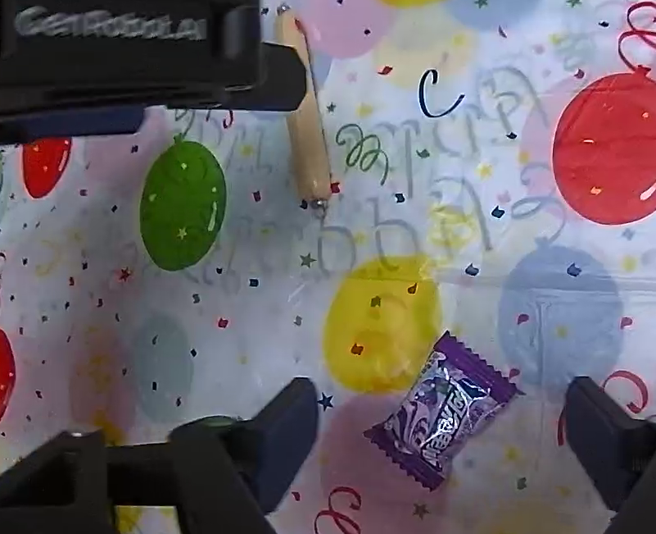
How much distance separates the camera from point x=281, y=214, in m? Estimated at 0.222 m.
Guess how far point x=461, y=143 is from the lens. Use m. Maybe 0.197 m.
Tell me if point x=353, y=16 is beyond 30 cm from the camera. No.
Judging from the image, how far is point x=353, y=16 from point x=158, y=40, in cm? About 14.8 cm.
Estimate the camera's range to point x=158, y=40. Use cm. Depth: 9.4 cm.
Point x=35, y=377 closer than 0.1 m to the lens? No.
